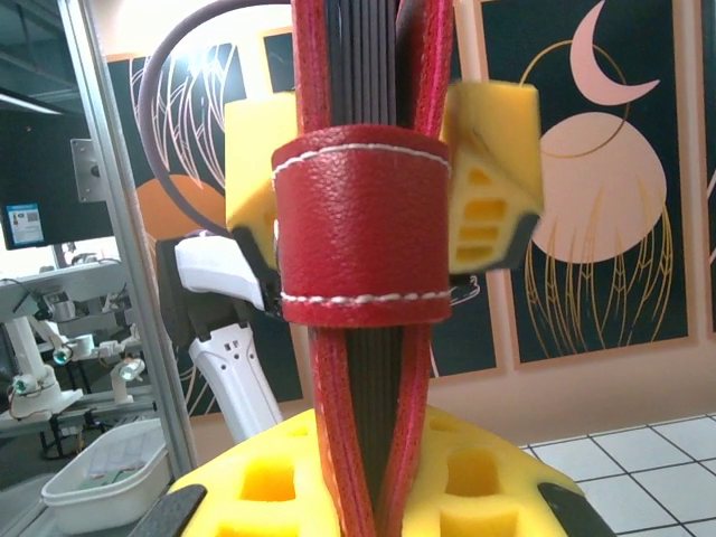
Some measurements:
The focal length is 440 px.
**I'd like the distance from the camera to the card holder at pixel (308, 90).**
about 6.3 cm

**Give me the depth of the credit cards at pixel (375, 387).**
about 6.6 cm

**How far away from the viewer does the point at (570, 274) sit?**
about 76.6 cm

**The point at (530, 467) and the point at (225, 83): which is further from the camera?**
the point at (225, 83)

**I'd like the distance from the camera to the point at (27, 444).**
about 115.8 cm

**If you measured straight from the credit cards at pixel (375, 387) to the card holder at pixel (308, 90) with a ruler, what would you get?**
about 4.5 cm

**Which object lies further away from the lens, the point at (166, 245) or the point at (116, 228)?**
the point at (116, 228)

